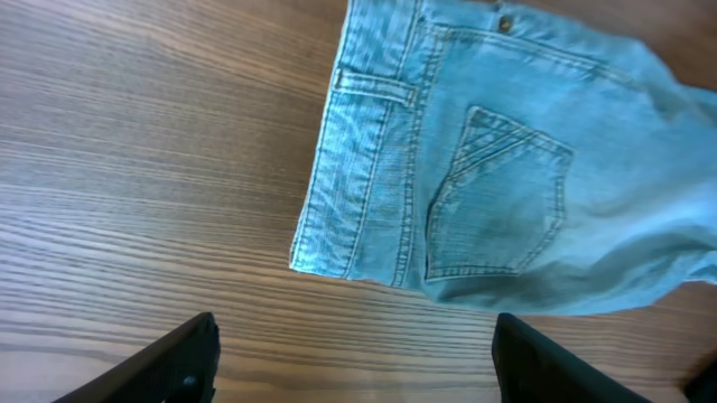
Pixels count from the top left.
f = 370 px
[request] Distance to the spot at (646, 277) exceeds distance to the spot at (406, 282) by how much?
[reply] 6 centimeters
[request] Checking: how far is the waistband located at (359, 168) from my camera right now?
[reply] 23 centimeters
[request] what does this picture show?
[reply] A piece of blue denim clothing lies on a brown wood-grain surface, with two dark gripper fingers at the bottom edge of the view.
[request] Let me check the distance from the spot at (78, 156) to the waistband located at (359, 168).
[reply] 17 centimeters
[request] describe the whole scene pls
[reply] A light blue denim garment with visible stitching, a patch pocket and a belt loop lies on a brown wood-grain surface, running off the top and right of the frame. Two dark gripper fingers come in from the bottom edge with a gap between them, and neither is holding the fabric. There's also a dark area in the bottom right corner.
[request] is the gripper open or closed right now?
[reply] Open, jaws wide apart
